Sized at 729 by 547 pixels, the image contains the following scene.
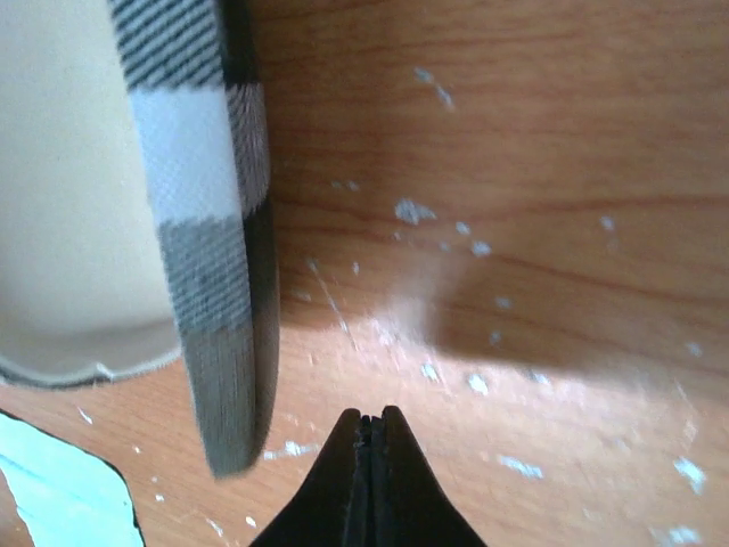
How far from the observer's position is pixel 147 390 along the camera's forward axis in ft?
0.569

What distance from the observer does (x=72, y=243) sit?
0.121 meters

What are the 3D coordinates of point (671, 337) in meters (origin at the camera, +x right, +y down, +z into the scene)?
(0.058, 0.013, 0.083)

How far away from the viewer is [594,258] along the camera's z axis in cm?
8.4

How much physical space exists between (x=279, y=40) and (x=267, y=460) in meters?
0.131

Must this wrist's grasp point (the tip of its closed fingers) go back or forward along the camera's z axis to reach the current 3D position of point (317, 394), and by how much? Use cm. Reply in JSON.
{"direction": "forward", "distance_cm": 3.6}

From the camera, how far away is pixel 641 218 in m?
0.079

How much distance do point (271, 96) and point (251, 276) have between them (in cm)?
5.6

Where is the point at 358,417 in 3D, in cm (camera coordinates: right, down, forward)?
(-0.1, 2.8, 8.6)

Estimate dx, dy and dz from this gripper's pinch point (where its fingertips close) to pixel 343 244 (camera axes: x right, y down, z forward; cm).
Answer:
(-0.7, -3.9, 1.3)

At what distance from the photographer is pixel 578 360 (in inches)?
3.66

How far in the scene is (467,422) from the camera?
0.365 feet

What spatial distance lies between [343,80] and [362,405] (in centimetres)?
8.4

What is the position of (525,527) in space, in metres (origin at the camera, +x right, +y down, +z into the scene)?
(0.042, 0.067, 0.115)

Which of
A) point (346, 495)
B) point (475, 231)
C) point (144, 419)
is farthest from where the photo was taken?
point (144, 419)

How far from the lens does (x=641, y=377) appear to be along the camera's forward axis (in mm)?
88

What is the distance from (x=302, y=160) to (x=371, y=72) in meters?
0.026

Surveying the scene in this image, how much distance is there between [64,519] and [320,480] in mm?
295

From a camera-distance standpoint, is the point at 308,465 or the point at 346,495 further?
the point at 308,465

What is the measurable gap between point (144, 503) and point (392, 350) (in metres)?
0.176

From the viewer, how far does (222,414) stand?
0.071 m

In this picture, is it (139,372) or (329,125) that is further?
(139,372)

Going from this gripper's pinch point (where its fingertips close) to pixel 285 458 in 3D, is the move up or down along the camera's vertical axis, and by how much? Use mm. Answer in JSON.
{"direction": "down", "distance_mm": 31}

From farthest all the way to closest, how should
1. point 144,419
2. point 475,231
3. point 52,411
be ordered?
point 52,411 → point 144,419 → point 475,231

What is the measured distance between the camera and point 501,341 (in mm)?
99

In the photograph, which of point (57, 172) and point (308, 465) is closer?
point (57, 172)

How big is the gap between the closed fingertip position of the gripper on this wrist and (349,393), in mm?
31
